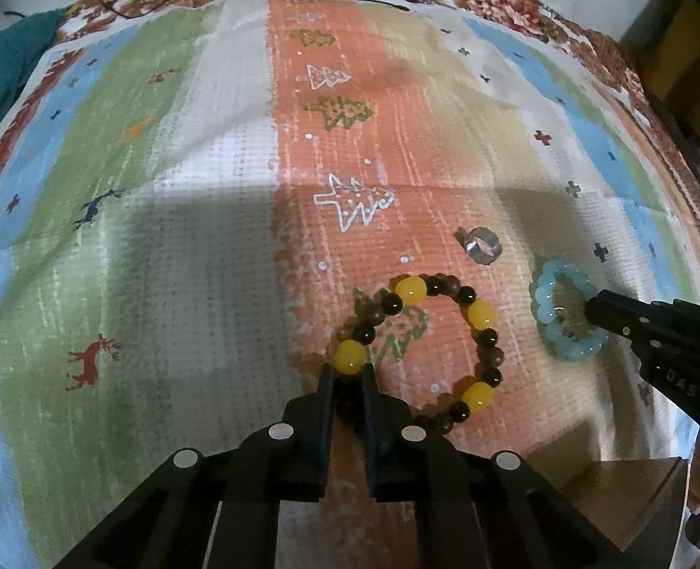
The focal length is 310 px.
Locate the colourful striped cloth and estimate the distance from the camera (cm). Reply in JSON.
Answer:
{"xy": [191, 220], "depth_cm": 13.4}

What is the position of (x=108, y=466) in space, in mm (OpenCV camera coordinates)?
(-106, 77, 84)

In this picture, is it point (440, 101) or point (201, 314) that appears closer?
point (201, 314)

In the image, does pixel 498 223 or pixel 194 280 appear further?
pixel 498 223

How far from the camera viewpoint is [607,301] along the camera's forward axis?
0.14m

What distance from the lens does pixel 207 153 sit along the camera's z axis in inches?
5.76

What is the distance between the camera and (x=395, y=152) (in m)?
0.17

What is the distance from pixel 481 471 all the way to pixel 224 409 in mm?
95

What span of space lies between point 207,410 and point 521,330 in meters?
0.15

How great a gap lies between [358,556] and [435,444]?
0.246 feet

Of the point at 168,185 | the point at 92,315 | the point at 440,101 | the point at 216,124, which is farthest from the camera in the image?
the point at 440,101

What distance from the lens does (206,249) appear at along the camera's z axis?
0.13 metres

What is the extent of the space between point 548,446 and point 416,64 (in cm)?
32.2

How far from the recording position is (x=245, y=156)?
0.15 metres

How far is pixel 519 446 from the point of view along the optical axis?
11.8 cm

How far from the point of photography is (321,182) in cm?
15.6

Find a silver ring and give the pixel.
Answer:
(483, 244)

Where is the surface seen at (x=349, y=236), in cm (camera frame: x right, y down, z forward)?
(0.0, -2.3, 14.7)

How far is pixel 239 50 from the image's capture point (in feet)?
0.67
